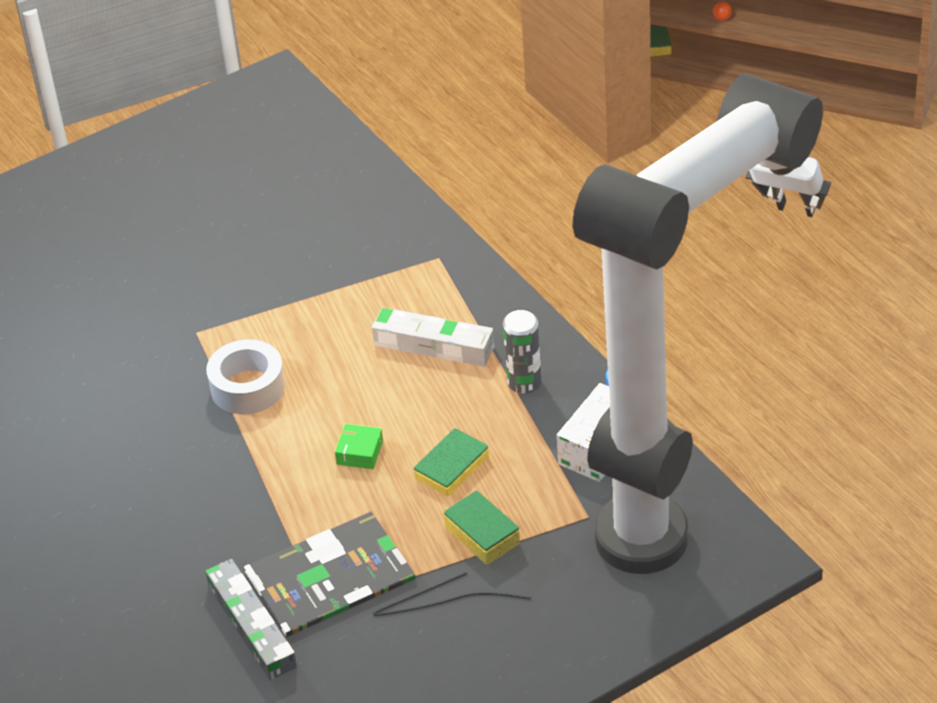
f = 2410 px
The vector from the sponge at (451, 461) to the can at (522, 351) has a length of 0.7 feet.
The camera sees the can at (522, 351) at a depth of 11.9 feet.
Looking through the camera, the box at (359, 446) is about 11.8 feet away.
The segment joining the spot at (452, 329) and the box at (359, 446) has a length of 0.9 feet.
